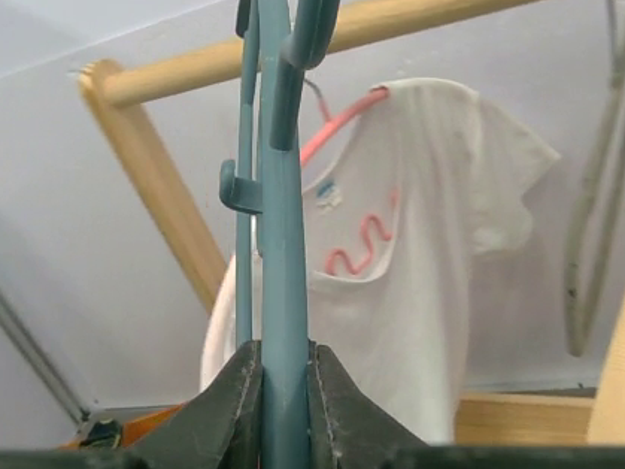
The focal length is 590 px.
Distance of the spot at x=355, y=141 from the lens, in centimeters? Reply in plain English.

The spot at x=355, y=141 appears at a camera distance of 47 centimeters.

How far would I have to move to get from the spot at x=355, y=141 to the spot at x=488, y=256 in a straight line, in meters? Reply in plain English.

Taking depth into account, the spot at x=355, y=141 and the spot at x=488, y=256 are 0.24 meters apart.

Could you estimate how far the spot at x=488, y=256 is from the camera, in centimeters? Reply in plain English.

The spot at x=488, y=256 is at a depth of 63 centimeters.

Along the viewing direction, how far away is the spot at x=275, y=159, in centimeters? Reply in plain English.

The camera is separated from the spot at x=275, y=159 by 15 centimeters.

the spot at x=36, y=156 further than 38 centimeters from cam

Yep

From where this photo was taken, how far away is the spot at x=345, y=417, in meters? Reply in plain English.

The range from the camera to the spot at x=345, y=417 is 0.09 meters.

